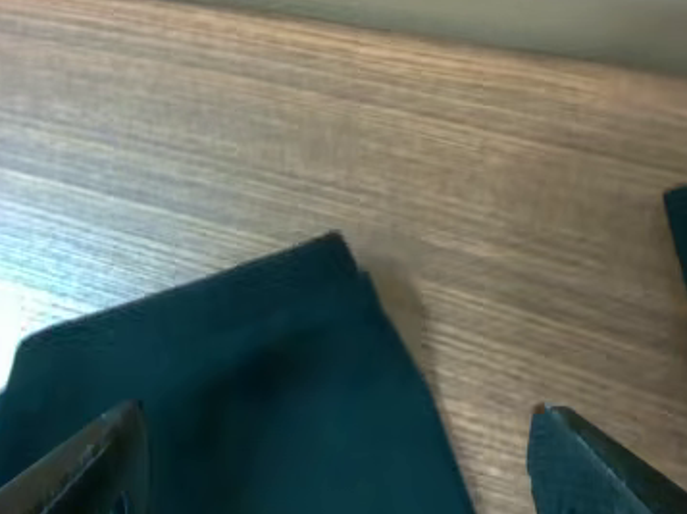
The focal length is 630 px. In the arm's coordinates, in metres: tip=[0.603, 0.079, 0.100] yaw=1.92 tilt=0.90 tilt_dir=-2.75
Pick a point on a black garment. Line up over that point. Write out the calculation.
Black garment: pixel (303, 459)
Where the gripper would land: (376, 478)
Gap right in the picture ≈ -0.022 m
Gap up in the picture ≈ 0.006 m
Picture right, in the arm's axes = (cos(yaw), sin(yaw)) = (cos(1.92), sin(1.92)) = (-0.342, 0.940)
Picture up, in the arm's axes = (-sin(yaw), cos(yaw)) = (-0.940, -0.342)
Move = gap right × picture right + gap up × picture up = -0.022 × (-0.342, 0.940) + 0.006 × (-0.940, -0.342) = (0.002, -0.023) m
Goal = tip + move = (0.603, 0.079) + (0.002, -0.023) = (0.605, 0.056) m
Distance to move = √(0.002² + (-0.023)²) = 0.023 m
Lined up before moving (within 0.02 m)? 0.023 ≥ 0.02, so no
